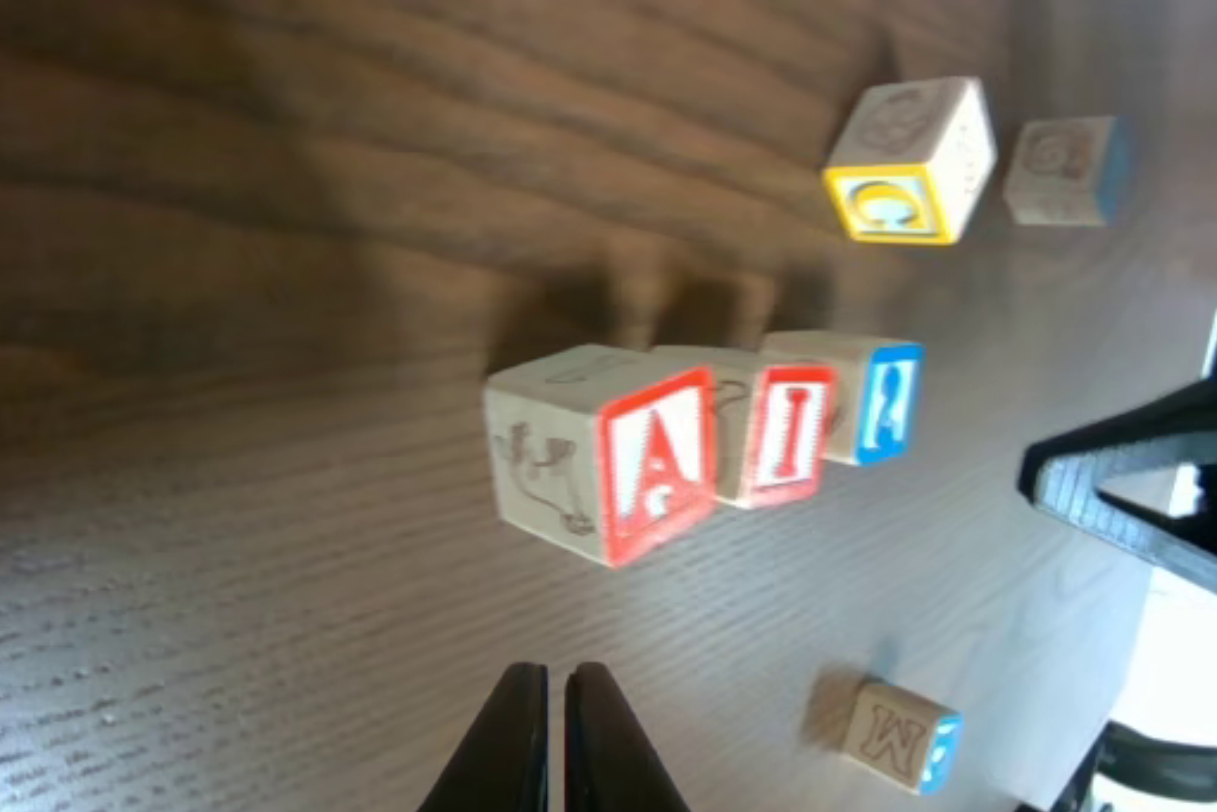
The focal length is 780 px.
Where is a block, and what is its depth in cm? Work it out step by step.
Position in the image: (913, 155)
Edge pixels: (829, 160), (994, 160)
Span in pixels = 994 - 829 = 165 px
Actual span ≈ 4.4 cm
Depth = focal length × actual span / span in pixels = 780 × 4.4 / 165 = 20.8 cm
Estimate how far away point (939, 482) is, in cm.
31.5
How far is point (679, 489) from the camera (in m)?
0.142
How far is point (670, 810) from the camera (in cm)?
6.0
